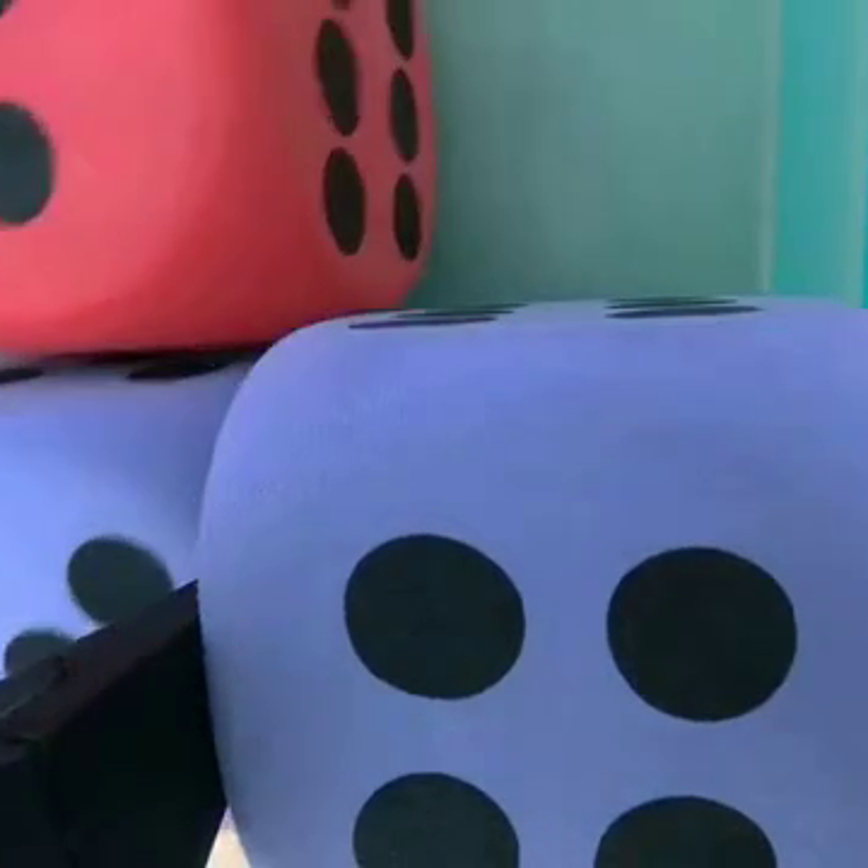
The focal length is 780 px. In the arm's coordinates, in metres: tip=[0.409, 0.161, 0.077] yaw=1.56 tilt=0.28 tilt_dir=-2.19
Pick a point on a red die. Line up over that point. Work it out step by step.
Red die: pixel (128, 172)
Going straight down, the gripper lands at: (563, 578)
Error right in the image ≈ -0.063 m
Error up in the image ≈ 0.056 m
Image right, in the arm's axes = (cos(yaw), sin(yaw)) = (cos(1.56), sin(1.56)) = (0.011, 1.000)
Image up, in the arm's axes = (-sin(yaw), cos(yaw)) = (-1.000, 0.011)
Move = error right × image right + error up × image up = -0.063 × (0.011, 1.000) + 0.056 × (-1.000, 0.011) = (-0.057, -0.062) m
New position = tip + move = (0.409, 0.161) + (-0.057, -0.062) = (0.352, 0.099) m
Distance to move = √((-0.057)² + (-0.062)²) = 0.084 m
Lined up before the move (within 0.02 m)? 0.084 ≥ 0.02, so no
